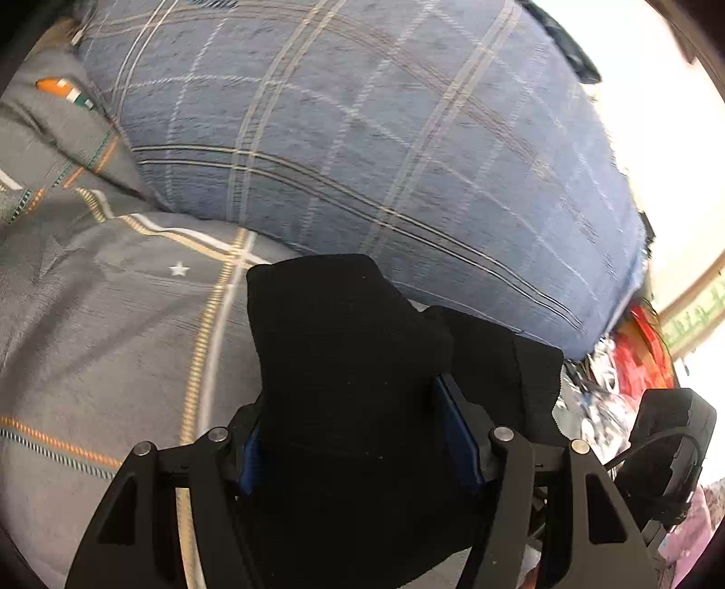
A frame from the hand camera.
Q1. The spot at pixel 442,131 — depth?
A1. 23.1 centimeters

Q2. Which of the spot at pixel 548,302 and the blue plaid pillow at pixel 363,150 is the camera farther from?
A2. the spot at pixel 548,302

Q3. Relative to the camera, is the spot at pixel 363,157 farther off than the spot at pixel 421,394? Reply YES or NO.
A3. YES

